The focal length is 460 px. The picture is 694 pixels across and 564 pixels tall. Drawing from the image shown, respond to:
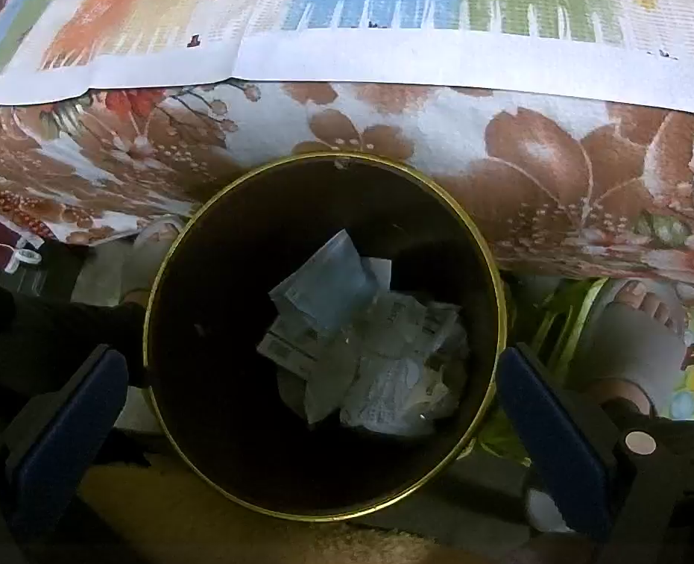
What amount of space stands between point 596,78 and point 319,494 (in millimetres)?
305

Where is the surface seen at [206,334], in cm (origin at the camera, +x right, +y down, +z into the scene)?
(-11.5, 4.5, 36.4)

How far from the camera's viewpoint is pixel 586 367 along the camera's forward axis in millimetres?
421

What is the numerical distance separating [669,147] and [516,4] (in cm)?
13.2

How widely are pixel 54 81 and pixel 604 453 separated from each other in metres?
0.492

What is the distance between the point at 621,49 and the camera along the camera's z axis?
0.216m

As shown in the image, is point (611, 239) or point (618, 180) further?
point (611, 239)

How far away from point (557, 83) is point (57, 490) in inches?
11.11

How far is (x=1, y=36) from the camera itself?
0.452 meters

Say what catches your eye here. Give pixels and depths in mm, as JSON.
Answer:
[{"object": "floral blanket", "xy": [651, 183], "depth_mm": 236}, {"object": "small printed box", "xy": [285, 351], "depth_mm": 423}]

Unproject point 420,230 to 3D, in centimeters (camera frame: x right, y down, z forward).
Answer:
(5.7, -3.9, 35.2)

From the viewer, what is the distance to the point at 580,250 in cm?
33.3

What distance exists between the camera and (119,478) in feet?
1.102

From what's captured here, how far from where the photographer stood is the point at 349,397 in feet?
1.275

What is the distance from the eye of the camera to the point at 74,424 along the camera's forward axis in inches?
3.27

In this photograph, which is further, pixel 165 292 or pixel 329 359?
pixel 329 359

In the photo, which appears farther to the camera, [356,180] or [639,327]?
[639,327]

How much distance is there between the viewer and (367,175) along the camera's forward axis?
1.030 ft
